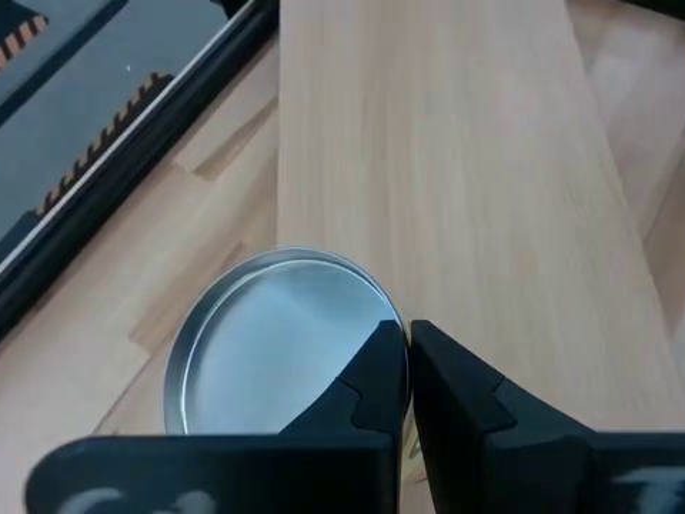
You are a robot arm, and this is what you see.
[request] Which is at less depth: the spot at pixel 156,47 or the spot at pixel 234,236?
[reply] The spot at pixel 234,236.
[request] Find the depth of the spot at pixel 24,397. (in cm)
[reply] Approx. 29.7 centimetres.
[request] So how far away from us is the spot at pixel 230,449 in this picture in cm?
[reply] Approx. 3.5 centimetres.
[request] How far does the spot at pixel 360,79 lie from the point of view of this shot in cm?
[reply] Approx. 30.0 centimetres.
